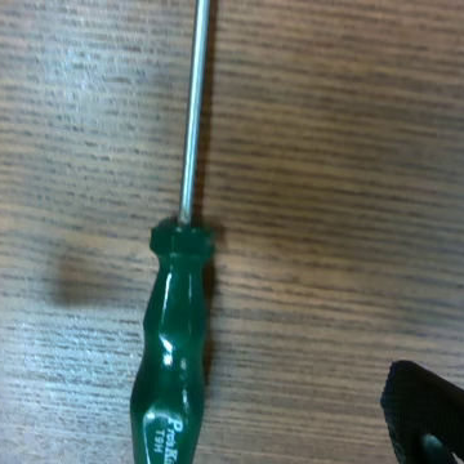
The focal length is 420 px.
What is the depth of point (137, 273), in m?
0.11
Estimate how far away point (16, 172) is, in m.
0.11
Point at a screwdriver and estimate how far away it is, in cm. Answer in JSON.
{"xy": [168, 391], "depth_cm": 10.3}
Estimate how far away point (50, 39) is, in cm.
9.9
